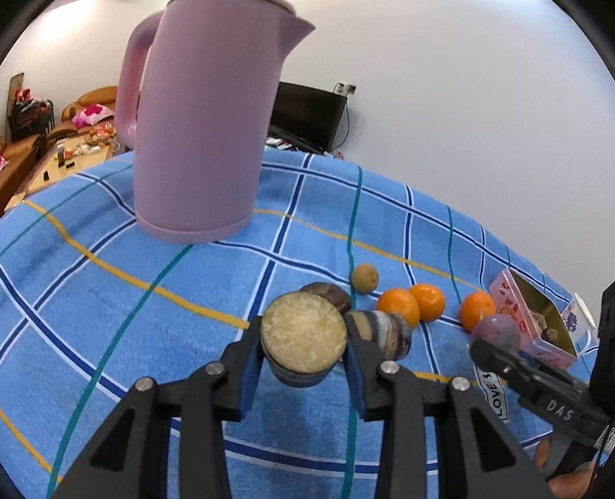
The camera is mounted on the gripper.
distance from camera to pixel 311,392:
5.0 inches.
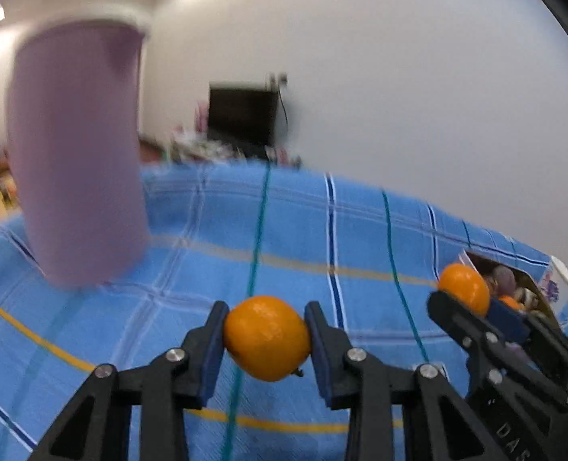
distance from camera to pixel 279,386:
5.3 inches.
